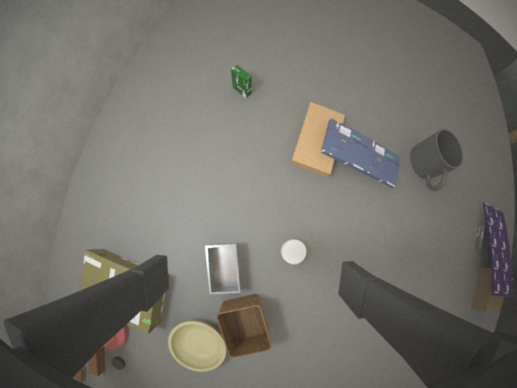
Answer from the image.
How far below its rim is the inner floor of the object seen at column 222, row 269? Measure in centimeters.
3.8 centimetres.

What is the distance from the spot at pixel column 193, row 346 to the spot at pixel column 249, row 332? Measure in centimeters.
10.3 centimetres.

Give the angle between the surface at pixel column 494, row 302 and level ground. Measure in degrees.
0 degrees.

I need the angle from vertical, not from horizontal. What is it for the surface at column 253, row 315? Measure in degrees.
90 degrees.

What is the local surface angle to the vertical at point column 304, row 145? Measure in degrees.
90 degrees.

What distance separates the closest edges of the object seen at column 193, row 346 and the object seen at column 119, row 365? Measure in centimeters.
12.9 centimetres.

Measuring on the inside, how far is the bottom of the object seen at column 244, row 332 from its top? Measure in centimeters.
6.4 centimetres.

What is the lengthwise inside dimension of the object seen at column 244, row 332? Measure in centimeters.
7.1 centimetres.

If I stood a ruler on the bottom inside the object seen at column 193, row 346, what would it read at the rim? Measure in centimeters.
2.5 centimetres.

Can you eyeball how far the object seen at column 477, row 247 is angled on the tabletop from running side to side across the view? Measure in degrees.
69 degrees.

